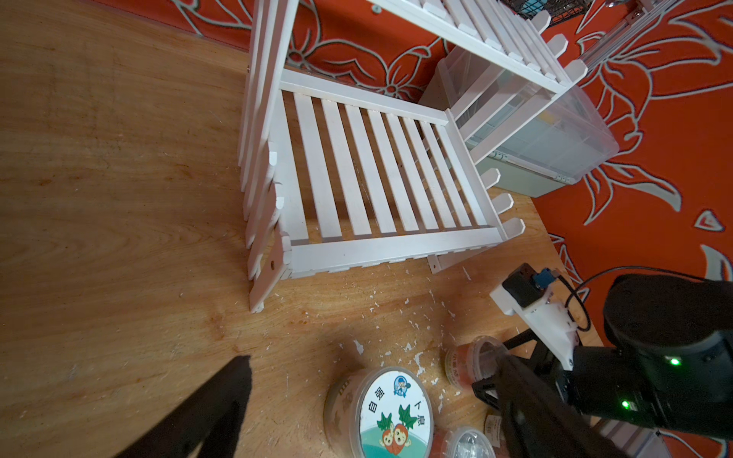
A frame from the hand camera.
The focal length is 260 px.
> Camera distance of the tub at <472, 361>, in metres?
Maybe 0.342m.
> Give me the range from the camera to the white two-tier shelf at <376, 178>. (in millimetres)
It's roughly 268mm from the lens.
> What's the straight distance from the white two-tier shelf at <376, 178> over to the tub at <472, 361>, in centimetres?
approx 26.3cm
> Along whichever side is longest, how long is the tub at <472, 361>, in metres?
It's 0.080m long.
